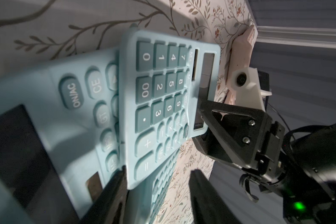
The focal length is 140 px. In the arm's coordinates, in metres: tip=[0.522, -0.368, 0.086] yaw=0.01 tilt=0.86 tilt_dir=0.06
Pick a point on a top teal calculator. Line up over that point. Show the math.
Top teal calculator: pixel (162, 100)
Spot straight below the gripper: (130, 156)
Gap right in the picture: about 0.037 m
Gap up in the picture: about 0.031 m
Picture right, in the arm's axes = (cos(yaw), sin(yaw)) = (cos(0.01), sin(0.01)) = (1.000, 0.010)
Picture up, in the arm's axes = (-sin(yaw), cos(yaw)) = (-0.010, 1.000)
Move = gap right * picture right + gap up * picture up = 0.037 * (1.000, 0.010) + 0.031 * (-0.010, 1.000) = (0.037, 0.031) m
Goal = tip + move = (0.522, -0.368) + (0.037, 0.031) = (0.559, -0.337) m
Distance to move = sqrt(0.037^2 + 0.031^2) = 0.048 m
Lined up before moving (within 0.02 m)? 0.048 >= 0.02, so no
